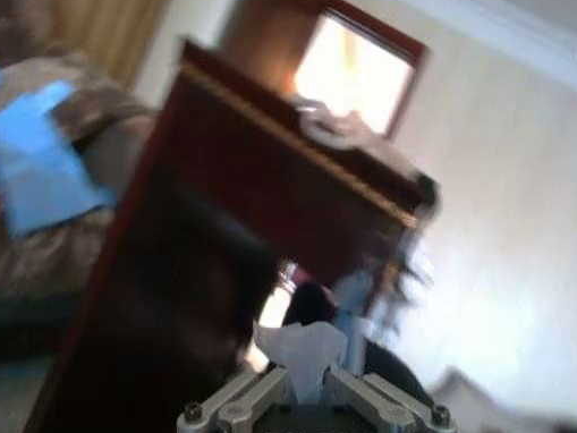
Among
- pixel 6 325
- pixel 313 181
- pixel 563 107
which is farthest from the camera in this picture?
pixel 563 107

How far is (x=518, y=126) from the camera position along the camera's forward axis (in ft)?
7.587

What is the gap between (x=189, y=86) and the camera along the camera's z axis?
0.663 metres

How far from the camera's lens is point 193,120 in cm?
65.5

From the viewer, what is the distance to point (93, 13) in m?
2.740

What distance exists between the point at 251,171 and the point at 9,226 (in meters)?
0.560

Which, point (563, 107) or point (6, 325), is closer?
point (6, 325)

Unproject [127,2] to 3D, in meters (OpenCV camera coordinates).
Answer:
(-1.275, -1.265, 2.960)

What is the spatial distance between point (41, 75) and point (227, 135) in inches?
36.45

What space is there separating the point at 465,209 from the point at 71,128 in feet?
7.404

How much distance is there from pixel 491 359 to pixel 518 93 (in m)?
1.267

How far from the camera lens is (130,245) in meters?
0.656

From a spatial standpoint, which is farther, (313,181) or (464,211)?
(464,211)

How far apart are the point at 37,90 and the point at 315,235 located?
1029 mm

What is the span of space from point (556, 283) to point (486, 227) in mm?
483

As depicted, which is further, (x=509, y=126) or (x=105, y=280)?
(x=509, y=126)

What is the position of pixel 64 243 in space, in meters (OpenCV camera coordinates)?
(-0.573, 0.051, 0.931)

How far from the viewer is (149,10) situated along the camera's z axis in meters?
3.065

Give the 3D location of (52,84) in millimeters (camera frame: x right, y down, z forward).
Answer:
(-752, -315, 1179)

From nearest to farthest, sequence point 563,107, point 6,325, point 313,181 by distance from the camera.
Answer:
point 313,181 < point 6,325 < point 563,107

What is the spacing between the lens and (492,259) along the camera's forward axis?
7.905 ft

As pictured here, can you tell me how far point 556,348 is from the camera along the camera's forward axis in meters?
2.256

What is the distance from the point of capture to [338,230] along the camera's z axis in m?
0.588
